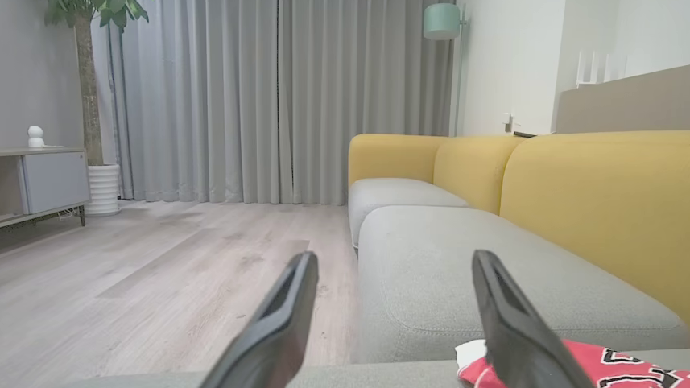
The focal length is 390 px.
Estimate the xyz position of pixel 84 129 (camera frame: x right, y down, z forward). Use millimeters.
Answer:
(-1801, -442, 2973)

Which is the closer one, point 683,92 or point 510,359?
point 510,359

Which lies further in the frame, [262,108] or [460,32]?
[262,108]

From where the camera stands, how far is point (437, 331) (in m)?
0.590

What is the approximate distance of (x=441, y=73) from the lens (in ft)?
11.936

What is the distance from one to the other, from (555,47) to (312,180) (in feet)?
7.702

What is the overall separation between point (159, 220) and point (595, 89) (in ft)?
8.984

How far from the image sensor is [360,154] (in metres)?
2.909

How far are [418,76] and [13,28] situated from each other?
9.311ft

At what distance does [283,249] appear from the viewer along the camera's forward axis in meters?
2.186

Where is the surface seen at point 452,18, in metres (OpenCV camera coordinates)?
(0.823, -1.336, 3.055)

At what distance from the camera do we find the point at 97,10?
297.0cm

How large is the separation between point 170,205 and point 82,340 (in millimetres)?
2385

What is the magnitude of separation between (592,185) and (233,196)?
317.0 cm

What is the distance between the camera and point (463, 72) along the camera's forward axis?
3.271m

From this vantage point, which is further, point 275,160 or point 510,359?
point 275,160

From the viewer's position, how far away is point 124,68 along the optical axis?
3580 millimetres

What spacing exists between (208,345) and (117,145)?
303.0 centimetres

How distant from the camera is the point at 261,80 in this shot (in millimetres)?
3617

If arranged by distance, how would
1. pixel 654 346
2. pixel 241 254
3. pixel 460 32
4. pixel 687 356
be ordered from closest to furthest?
pixel 687 356
pixel 654 346
pixel 241 254
pixel 460 32

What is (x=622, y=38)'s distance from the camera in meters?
1.744

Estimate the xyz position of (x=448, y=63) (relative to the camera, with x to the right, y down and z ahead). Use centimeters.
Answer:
(95.4, -118.5, 363.0)

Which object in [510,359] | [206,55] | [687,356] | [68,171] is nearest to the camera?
[510,359]
